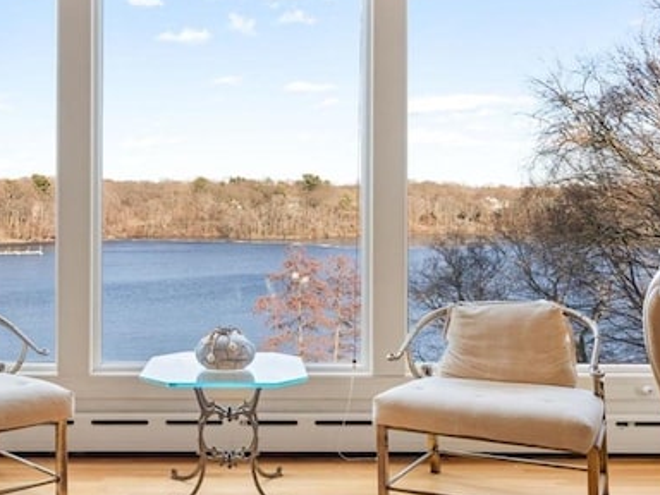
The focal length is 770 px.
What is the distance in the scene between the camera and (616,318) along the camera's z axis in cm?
397

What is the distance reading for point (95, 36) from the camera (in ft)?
11.8

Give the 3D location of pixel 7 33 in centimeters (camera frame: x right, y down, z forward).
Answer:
(-159, -106, 363)

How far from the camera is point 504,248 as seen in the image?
392 cm

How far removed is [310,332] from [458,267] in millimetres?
794

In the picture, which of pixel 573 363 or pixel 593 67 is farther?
pixel 593 67

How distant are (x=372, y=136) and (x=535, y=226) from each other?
3.02ft

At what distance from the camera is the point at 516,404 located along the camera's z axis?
2.87 metres

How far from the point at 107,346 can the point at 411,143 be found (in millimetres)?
1793

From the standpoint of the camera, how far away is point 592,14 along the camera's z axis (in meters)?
3.90

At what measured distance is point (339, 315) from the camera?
384 centimetres

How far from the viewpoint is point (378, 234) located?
3.74 meters

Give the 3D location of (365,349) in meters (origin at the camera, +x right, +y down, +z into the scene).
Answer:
(0.16, 0.49, 3.81)

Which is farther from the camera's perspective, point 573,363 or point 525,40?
point 525,40

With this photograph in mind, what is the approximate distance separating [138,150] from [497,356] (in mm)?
1910

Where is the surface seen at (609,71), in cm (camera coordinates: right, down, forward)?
(135, -86, 391)

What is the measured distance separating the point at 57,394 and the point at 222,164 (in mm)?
1387

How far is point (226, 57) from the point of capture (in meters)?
3.75

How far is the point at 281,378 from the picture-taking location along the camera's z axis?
295 cm

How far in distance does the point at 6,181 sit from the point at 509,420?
2537mm
